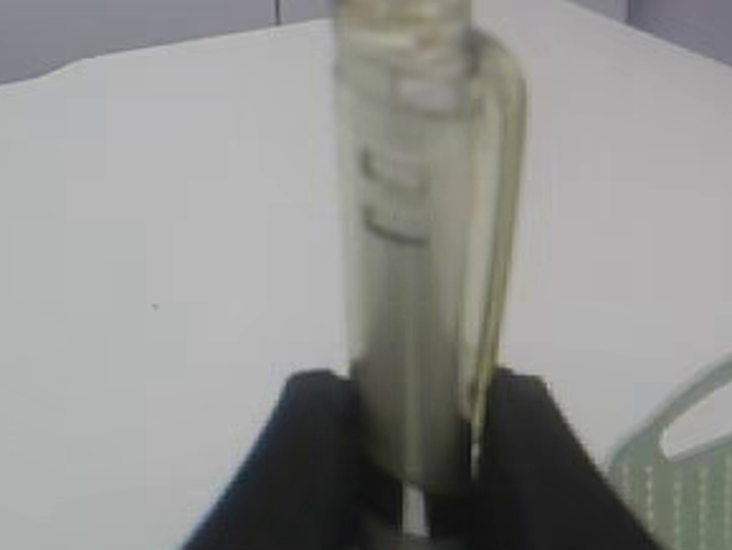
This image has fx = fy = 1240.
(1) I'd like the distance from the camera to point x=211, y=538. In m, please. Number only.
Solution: 0.090
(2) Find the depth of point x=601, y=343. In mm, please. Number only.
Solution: 561
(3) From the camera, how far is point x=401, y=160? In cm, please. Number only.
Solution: 9.5
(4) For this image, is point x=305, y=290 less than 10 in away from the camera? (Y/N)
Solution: N
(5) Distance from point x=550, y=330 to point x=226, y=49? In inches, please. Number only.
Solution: 17.5
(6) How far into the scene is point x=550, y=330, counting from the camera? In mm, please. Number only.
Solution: 570
